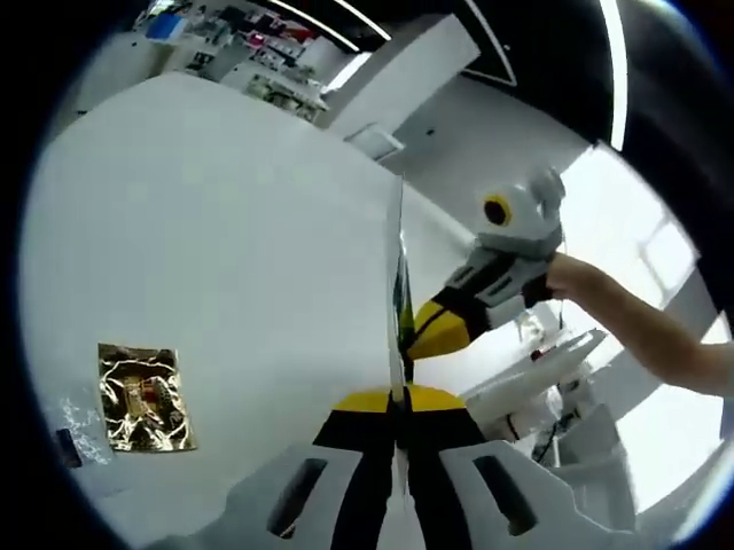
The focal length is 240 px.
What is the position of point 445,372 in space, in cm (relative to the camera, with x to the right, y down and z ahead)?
(7.4, 12.3, 30.7)

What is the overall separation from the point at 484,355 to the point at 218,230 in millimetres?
470

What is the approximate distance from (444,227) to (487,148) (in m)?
1.871

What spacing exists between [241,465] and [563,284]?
0.969ft

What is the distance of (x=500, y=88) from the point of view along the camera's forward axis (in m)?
2.061

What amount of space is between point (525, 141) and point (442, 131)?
3.432 ft

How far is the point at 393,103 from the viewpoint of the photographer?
6.942ft

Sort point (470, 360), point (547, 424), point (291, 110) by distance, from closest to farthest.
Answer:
point (547, 424) < point (470, 360) < point (291, 110)

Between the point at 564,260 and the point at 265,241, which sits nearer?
the point at 564,260

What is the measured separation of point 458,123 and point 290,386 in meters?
3.143

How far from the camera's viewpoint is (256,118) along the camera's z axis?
1.485 ft

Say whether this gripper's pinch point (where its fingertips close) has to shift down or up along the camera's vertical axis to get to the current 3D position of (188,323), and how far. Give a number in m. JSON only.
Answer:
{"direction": "up", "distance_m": 0.021}

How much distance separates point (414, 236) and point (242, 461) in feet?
1.940

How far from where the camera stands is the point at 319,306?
233 mm

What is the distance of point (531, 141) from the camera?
6.302ft

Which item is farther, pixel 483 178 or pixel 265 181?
pixel 483 178

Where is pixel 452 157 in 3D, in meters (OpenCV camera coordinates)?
(0.709, -1.425, 2.460)

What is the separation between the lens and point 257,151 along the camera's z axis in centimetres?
34.7

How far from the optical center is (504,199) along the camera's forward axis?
0.575 feet

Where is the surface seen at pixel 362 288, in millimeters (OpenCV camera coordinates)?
(-35, 8, 307)

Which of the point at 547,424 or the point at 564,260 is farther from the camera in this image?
the point at 564,260

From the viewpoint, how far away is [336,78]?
352.9 centimetres

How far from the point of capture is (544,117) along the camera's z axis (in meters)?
1.801

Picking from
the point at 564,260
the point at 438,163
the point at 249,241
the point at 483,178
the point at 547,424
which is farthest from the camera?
the point at 438,163

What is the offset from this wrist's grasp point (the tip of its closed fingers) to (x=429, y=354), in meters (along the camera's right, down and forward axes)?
(0.031, 0.003, 0.048)

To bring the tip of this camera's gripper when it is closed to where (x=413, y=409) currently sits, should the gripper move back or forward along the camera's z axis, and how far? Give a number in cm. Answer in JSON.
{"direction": "back", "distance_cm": 4.6}

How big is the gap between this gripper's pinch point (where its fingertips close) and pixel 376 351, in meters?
0.125
